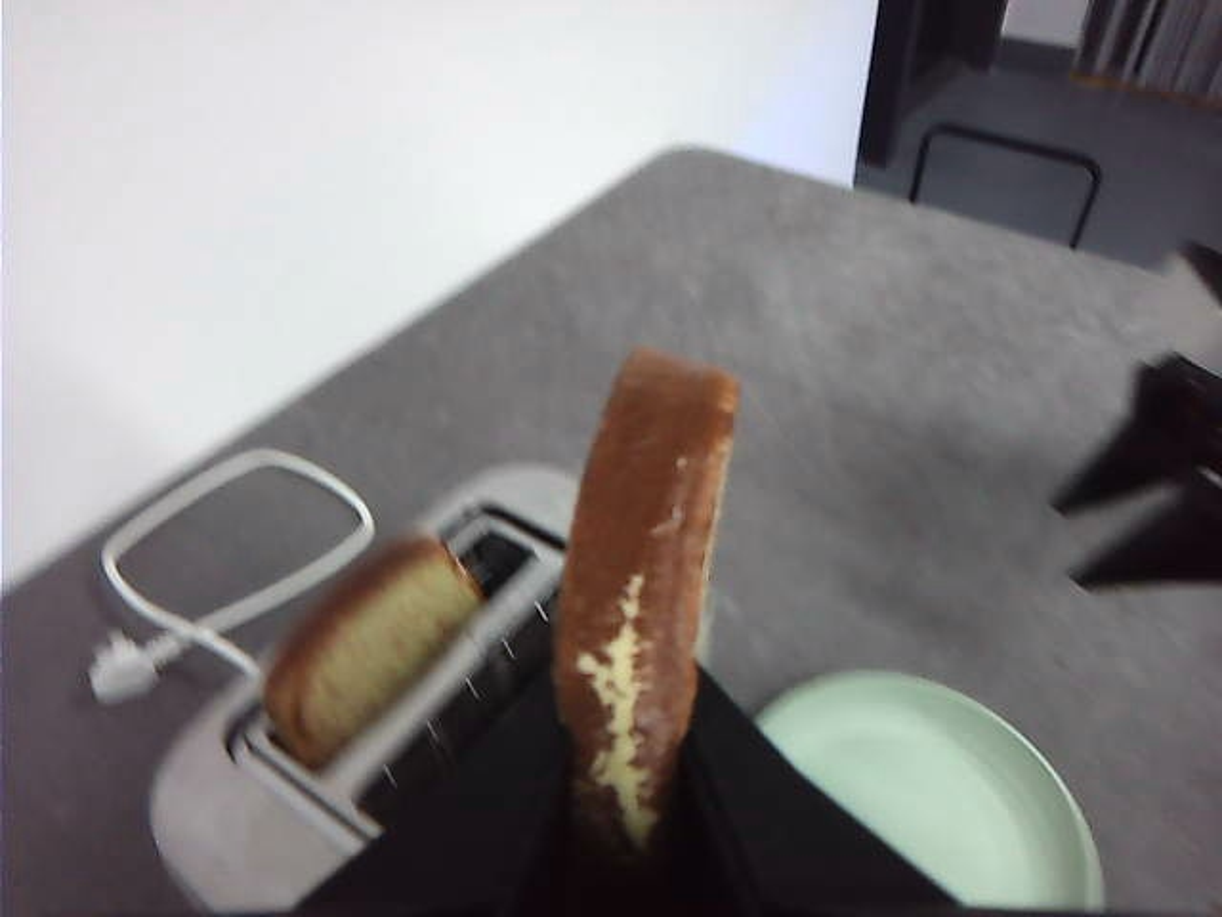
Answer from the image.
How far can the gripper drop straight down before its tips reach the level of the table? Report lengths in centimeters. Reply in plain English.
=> The fingertips are 41.3 cm off the table.
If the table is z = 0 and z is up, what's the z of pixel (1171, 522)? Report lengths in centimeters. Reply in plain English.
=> Pixel (1171, 522) is 21.6 cm above the table.
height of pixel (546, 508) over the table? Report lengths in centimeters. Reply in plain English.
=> Measured up from the table, pixel (546, 508) is at 18.8 cm.
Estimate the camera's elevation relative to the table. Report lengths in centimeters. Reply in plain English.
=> The lens's height over the table is 52.0 cm.
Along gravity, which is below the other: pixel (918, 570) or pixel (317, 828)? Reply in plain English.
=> The one that's lower is pixel (918, 570).
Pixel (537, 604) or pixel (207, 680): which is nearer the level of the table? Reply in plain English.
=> The one that's lower is pixel (207, 680).
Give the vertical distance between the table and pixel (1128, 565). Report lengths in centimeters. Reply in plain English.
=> Measured up from the table, pixel (1128, 565) is at 18.8 cm.
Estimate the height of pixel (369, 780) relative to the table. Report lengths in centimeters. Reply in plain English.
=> Pixel (369, 780) is 18.3 cm above the table.
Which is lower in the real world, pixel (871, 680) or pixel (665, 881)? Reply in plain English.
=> The one that's lower is pixel (871, 680).
